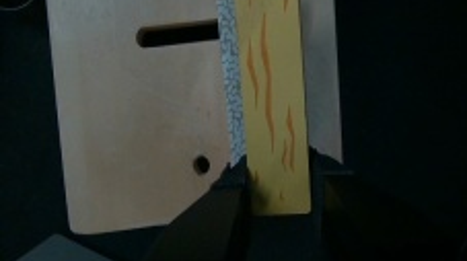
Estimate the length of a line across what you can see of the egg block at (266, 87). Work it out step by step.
Actual size ≈ 2.3 cm
Endpoints: (242, 89), (303, 85)
Size in the image = sqrt((303 - 242)^2 + (89 - 85)^2) = 61 px
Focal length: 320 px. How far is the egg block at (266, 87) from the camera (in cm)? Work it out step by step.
Distance from the camera = focal length * actual size / size in the image = 320 * 2.3 / 61 = 12.1 cm
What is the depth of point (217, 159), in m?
0.168
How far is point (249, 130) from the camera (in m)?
0.123
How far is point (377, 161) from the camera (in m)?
0.298
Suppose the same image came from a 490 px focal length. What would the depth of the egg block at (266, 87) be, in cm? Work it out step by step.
Distance from the camera = focal length * actual size / size in the image = 490 * 2.3 / 61 = 18.5 cm
